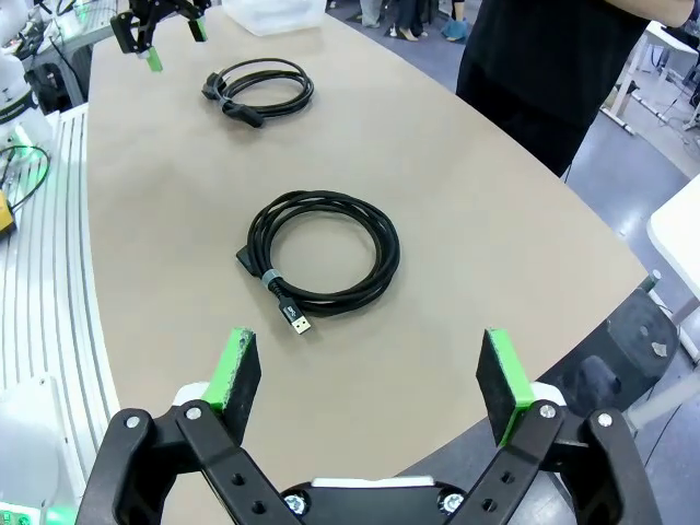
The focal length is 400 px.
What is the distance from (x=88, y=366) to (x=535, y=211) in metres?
0.633

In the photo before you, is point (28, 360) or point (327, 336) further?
point (28, 360)

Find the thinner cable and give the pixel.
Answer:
[323, 252]

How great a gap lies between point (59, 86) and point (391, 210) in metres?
2.746

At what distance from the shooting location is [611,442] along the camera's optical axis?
0.253ft

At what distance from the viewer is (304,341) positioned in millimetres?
342

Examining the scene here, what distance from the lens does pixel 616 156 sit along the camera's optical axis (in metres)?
2.183

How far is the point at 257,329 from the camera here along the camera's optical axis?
345mm

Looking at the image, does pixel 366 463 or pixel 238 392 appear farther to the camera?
pixel 366 463

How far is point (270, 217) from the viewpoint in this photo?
40.4 cm

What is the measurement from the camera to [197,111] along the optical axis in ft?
1.818

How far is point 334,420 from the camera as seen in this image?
0.303 metres

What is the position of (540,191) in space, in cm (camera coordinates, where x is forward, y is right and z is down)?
(48.4, 25.6, -11.1)

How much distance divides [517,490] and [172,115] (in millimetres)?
648

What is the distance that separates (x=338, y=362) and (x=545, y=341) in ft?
0.667

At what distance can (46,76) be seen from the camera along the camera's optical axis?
175.6cm

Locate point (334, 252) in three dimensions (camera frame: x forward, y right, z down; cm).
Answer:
(40.2, -1.8, -2.2)
